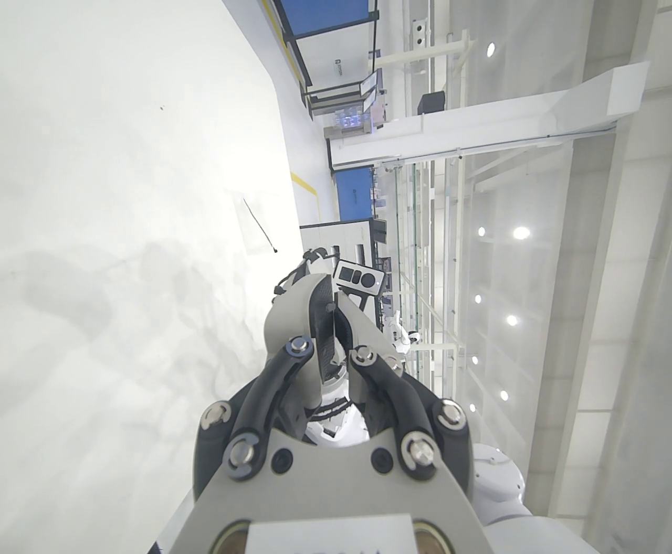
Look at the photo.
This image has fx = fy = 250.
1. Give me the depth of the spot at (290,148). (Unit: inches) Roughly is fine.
90
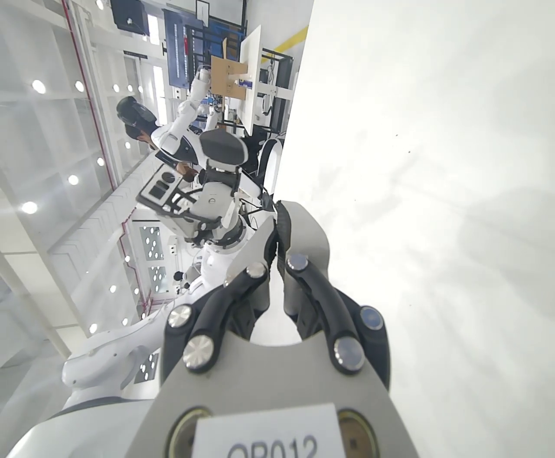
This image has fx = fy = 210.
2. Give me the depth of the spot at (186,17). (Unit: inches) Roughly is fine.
144
